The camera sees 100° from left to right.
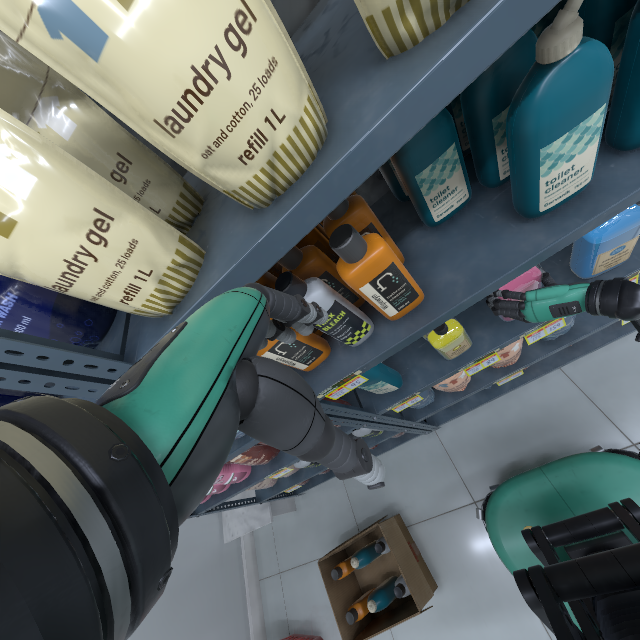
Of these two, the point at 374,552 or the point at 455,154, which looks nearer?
the point at 455,154

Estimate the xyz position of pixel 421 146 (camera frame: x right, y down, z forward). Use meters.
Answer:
(0.146, -0.250, 0.388)

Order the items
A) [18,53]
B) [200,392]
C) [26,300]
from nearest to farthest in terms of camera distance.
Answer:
[200,392] < [18,53] < [26,300]

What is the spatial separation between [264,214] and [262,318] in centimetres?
17.0

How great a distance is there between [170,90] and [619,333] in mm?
1523

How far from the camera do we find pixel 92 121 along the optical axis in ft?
0.894

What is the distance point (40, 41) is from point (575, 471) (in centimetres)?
135.0

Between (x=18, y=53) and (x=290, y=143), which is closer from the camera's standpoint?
(x=290, y=143)

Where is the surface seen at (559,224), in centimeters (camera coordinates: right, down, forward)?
(35.9, -14.3, 40.3)

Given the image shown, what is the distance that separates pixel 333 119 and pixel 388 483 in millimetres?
1578

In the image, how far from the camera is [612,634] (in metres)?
0.434

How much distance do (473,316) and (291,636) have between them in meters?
1.838

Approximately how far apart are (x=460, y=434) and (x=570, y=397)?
1.507 feet

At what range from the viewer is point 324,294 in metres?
0.402

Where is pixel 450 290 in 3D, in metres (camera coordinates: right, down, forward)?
(0.226, -0.051, 0.467)

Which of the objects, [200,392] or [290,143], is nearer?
[200,392]

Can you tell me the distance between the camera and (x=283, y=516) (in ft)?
5.514

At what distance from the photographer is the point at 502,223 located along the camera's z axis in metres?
0.454

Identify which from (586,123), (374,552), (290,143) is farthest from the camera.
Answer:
(374,552)

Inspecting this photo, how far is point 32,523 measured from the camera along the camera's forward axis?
0.042 meters

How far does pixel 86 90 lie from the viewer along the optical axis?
18.1 cm

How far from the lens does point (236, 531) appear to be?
154.6cm

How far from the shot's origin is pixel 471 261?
0.462 m
